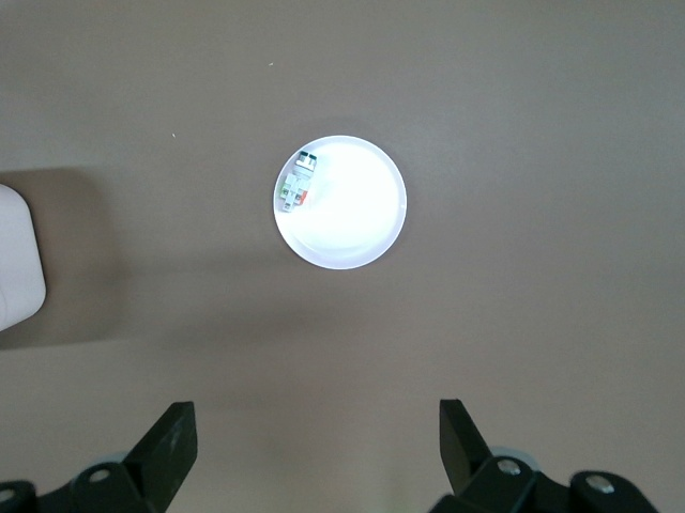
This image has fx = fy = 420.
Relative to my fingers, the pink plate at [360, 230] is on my right.
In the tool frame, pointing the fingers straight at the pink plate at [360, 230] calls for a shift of 0.037 m to the right and 0.049 m up.
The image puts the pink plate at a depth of 0.595 m.
